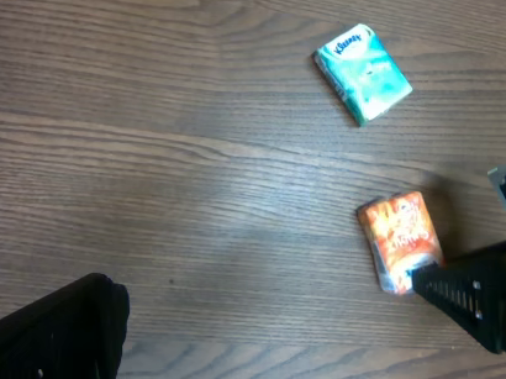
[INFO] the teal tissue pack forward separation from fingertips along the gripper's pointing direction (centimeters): 26.8
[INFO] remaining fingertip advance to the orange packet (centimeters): 20.0
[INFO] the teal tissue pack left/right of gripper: right
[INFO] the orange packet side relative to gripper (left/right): right
